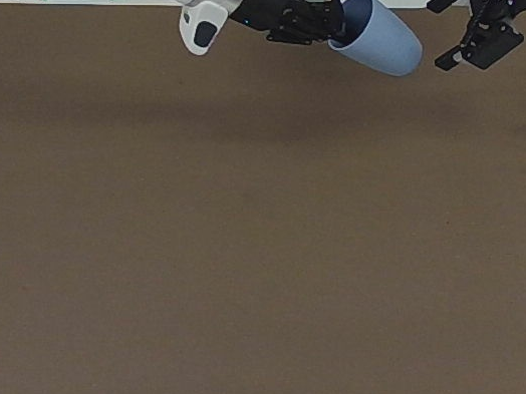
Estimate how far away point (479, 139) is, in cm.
105.3
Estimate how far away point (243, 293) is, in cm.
89.8
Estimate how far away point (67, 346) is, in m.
0.849
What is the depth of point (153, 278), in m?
0.907
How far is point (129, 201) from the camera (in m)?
0.984
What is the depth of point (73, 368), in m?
0.832
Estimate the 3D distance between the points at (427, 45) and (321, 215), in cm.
42.7
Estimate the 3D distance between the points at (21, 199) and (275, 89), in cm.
46.6
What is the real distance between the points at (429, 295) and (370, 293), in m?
0.085
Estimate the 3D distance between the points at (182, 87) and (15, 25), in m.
0.368
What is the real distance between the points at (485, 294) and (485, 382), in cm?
12.5
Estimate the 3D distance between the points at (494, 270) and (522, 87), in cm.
37.2
